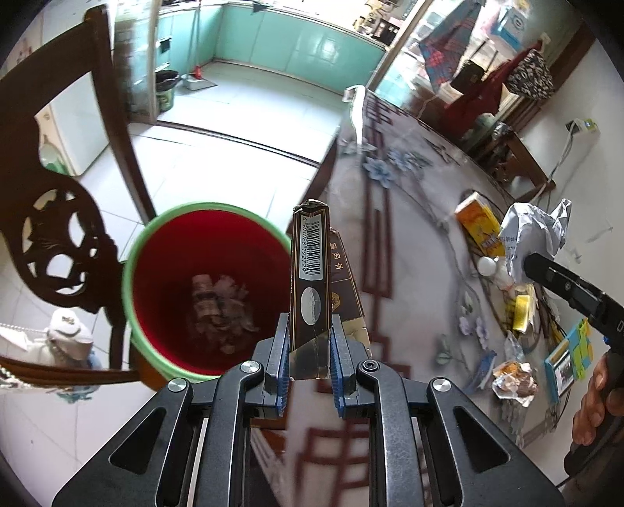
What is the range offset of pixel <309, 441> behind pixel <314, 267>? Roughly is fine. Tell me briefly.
That's about 5 cm.

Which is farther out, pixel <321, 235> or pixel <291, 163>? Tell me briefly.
Pixel <291, 163> is further away.

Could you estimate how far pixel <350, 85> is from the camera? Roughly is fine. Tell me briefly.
Around 203 cm.

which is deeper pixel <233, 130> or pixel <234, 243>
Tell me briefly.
Pixel <233, 130> is the farther one.

